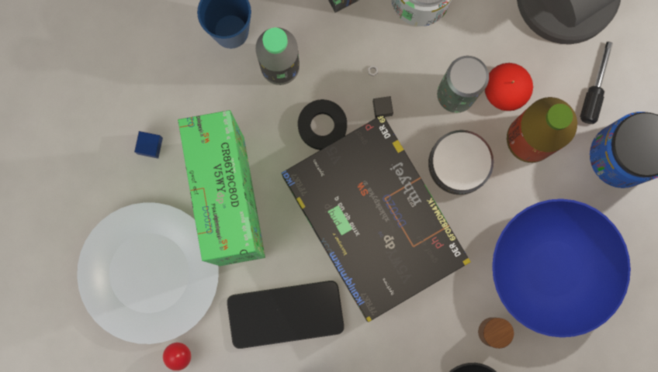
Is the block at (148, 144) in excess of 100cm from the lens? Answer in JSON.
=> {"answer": true}
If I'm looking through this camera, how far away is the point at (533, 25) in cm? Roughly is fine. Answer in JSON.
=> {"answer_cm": 157}
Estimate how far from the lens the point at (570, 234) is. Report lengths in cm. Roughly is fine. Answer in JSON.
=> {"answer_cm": 156}
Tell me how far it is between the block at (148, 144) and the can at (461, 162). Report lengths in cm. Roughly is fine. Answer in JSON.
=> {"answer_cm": 42}
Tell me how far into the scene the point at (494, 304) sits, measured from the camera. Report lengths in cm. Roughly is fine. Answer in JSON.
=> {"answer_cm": 155}
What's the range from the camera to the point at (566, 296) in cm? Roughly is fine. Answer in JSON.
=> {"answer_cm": 155}
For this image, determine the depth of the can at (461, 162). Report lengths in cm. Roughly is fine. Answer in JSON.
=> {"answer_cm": 154}
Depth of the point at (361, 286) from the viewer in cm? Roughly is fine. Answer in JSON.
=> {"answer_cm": 149}
